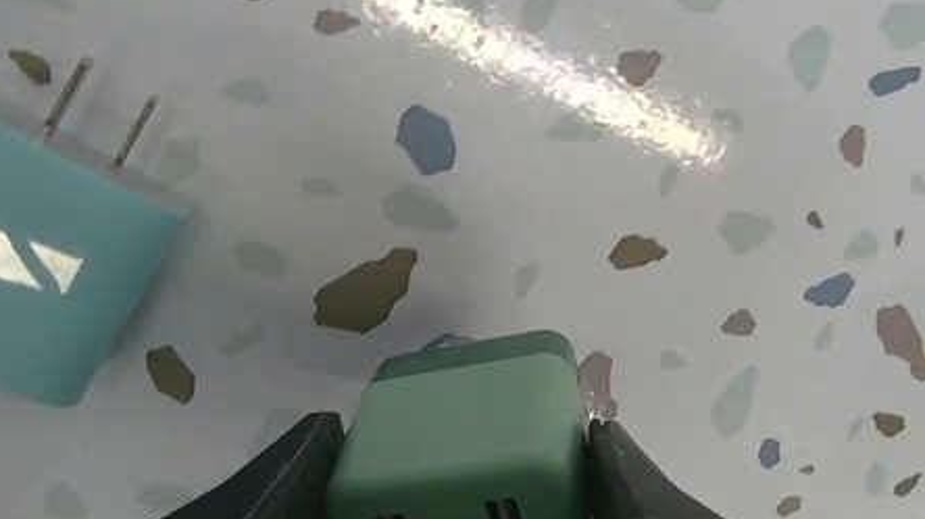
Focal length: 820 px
Operator: Would the loose pale-blue adapter need to be nudged right or left to be horizontally centred in the image?
Robot: right
Operator: What is the camera-frame offset (left/right, up/down, forward/back) of the loose pale-blue adapter seen at x=5, y=240 relative to the small green cube charger seen at x=459, y=449? (Unit: m) Round it.
Robot: left 0.08 m, up 0.03 m and forward 0.01 m
